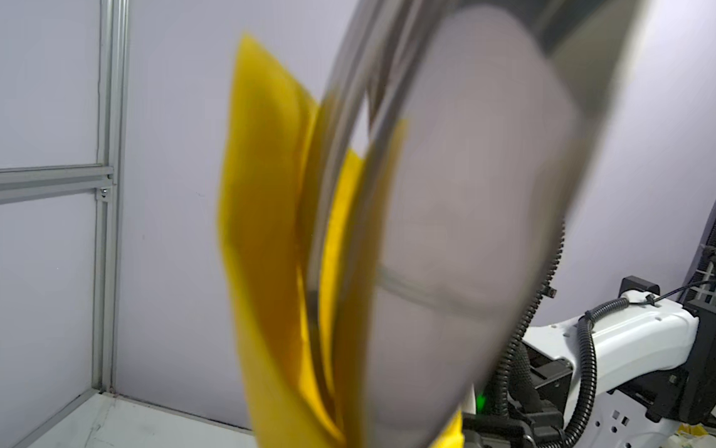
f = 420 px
Query: Can you tell how much farther the camera is from pixel [59, 326] than from pixel [696, 366]?
Result: Pixel [59, 326] is farther by 33.1 centimeters.
Query: Is pixel [653, 369] in excess of 80 centimeters from the lens? Write 1 for yes and 0 for no.
Result: 0
Query: how much further back is pixel [97, 188] compared to pixel [688, 7]
Result: Something like 9.7 centimeters.
Query: Taking depth into account, what's the distance between pixel [696, 366] and pixel [97, 188]?
Result: Approximately 85.5 centimeters.
Query: What's the distance to pixel [553, 369] from the camera position?
Result: Its depth is about 30.0 centimeters.
Query: Could you estimate how far pixel [155, 362] is from the camera?
Result: It's about 81.7 centimeters away.
